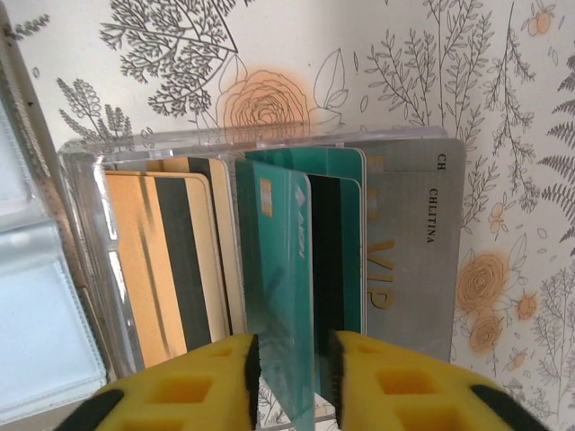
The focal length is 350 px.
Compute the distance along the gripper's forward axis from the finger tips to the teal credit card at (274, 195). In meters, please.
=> 0.019 meters
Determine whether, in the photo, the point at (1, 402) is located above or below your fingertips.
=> Below
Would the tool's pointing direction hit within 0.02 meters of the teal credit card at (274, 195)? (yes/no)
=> No
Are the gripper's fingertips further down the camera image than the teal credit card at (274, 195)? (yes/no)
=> Yes
